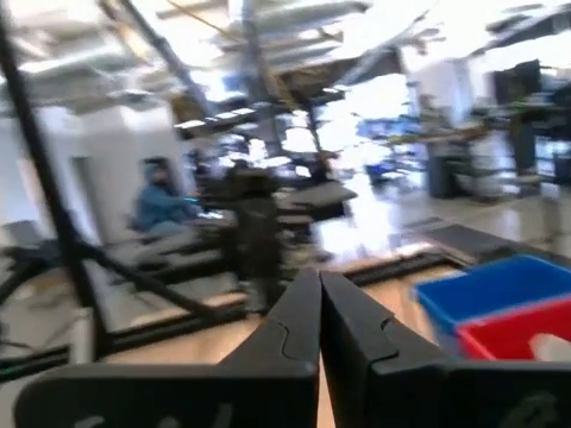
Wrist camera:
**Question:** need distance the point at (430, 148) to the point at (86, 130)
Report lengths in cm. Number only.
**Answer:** 438.9

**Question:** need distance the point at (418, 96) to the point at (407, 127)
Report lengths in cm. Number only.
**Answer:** 39.9

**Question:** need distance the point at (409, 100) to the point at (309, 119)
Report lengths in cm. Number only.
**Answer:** 351.3

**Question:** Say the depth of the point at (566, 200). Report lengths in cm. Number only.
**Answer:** 344.6

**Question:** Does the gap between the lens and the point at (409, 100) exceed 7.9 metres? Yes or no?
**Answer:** No.

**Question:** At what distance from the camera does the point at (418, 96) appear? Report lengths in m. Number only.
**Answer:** 4.839

